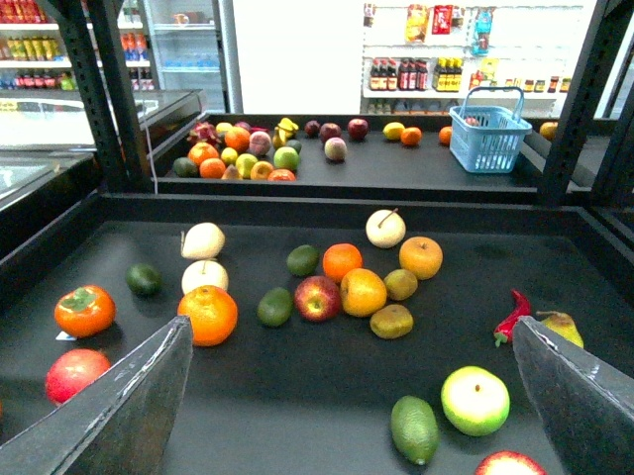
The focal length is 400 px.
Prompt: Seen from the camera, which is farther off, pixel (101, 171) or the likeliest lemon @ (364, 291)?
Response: Of pixel (101, 171) and the likeliest lemon @ (364, 291), the camera is farther from pixel (101, 171).

